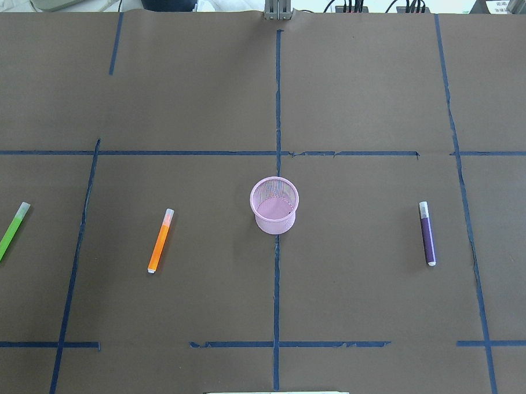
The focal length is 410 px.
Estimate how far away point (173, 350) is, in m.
0.750
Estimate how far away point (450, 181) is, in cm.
87.6
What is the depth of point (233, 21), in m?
1.030
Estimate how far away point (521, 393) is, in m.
0.732
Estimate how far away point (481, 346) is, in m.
0.758
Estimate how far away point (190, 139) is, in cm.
90.5
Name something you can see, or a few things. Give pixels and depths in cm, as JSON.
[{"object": "blue pot with lid", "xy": [159, 2], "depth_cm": 109.9}, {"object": "aluminium frame post", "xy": [277, 6], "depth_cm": 99.0}, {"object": "steel cup", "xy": [517, 4], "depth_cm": 108.1}, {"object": "purple highlighter pen", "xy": [428, 239], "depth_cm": 82.4}]
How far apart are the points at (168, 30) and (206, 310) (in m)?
0.700
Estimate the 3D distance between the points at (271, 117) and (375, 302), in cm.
46.4
